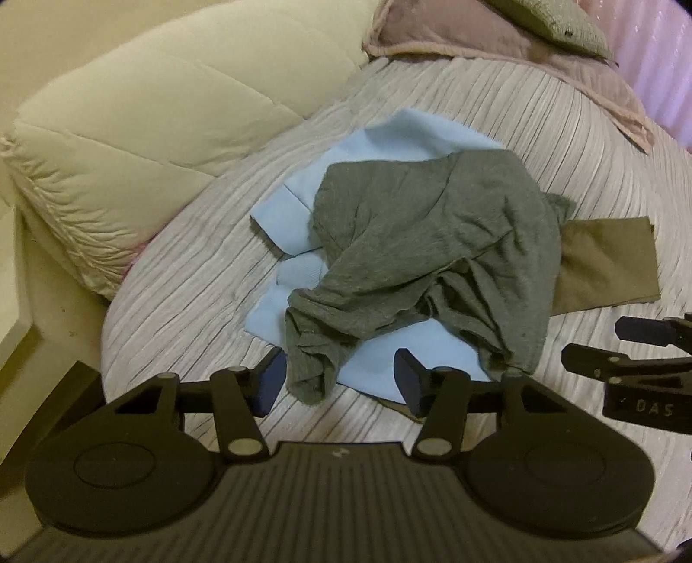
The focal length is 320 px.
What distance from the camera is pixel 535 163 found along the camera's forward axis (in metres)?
0.394

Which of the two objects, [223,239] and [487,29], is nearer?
[223,239]

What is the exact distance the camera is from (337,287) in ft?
0.854

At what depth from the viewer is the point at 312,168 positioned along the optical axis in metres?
0.387

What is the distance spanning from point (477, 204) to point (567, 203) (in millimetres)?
195

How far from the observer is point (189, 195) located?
0.456 metres

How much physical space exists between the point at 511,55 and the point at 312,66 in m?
0.420

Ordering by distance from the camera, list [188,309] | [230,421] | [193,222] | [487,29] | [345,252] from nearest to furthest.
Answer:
[230,421], [345,252], [188,309], [193,222], [487,29]

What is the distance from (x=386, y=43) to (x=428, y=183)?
48.3 centimetres

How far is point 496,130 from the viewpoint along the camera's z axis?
0.428 meters

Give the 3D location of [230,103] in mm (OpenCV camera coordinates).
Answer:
(-187, -291, 436)

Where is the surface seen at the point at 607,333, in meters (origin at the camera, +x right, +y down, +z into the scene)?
(0.309, 0.058, 0.285)

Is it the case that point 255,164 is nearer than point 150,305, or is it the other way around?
point 150,305

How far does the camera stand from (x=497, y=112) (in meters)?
0.435

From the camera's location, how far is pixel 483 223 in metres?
0.272

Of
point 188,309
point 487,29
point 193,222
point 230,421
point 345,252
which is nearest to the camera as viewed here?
point 230,421

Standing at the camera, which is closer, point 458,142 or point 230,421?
point 230,421

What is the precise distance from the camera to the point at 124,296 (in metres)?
0.337

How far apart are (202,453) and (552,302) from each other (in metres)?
0.380

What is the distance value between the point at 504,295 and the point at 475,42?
1.903 feet

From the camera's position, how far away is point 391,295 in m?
0.268

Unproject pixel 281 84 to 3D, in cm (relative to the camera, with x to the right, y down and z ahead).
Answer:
(-11.4, -35.0, 47.8)

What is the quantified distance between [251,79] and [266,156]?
0.513 ft
